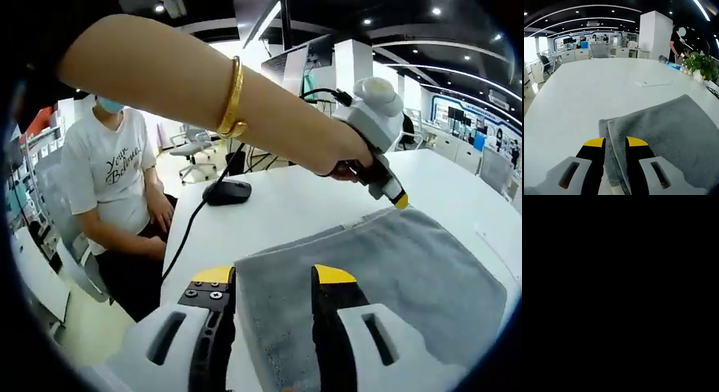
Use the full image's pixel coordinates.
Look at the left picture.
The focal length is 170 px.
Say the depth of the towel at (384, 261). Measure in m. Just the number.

0.183

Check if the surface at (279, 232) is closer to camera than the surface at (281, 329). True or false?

False

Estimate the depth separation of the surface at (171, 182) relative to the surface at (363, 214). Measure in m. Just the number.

2.007

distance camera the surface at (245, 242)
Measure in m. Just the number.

0.242

